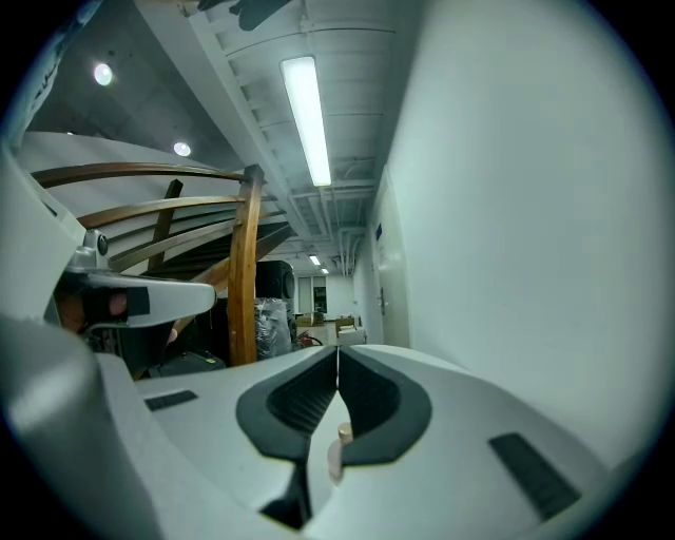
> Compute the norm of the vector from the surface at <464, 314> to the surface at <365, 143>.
148.8 cm
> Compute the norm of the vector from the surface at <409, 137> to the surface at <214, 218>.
264.5 cm
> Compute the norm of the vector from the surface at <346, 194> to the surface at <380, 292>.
112.2 cm
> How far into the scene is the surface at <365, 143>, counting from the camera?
119.9 cm
